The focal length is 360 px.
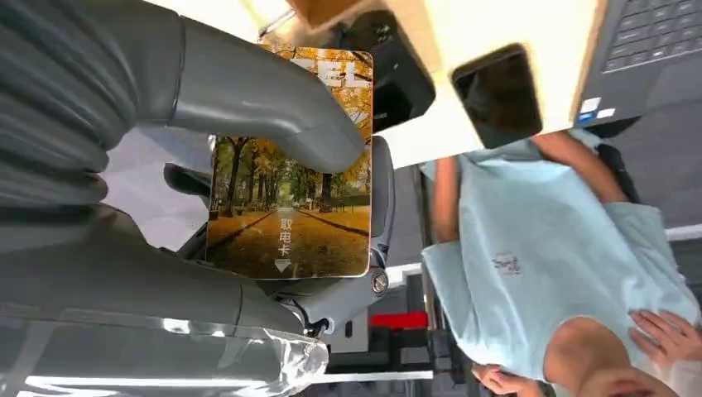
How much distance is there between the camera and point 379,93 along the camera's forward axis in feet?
1.280

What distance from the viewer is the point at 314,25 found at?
0.335 m
